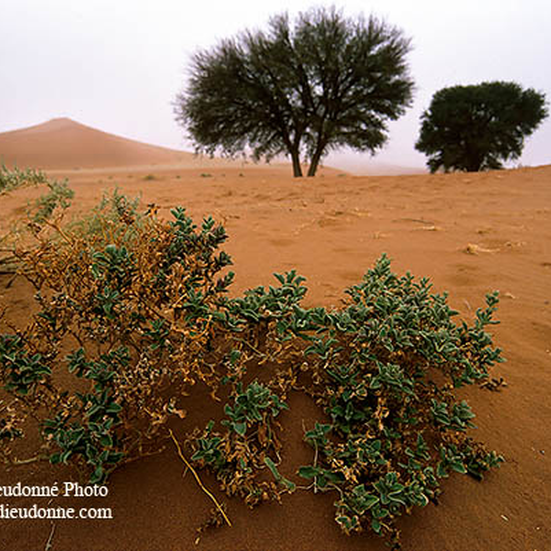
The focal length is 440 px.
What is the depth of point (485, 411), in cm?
79.8
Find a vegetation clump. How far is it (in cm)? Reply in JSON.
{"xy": [246, 359], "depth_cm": 71.7}
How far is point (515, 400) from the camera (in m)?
0.82
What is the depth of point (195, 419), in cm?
74.5
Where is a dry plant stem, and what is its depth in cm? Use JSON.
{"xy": [199, 478], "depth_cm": 67.3}
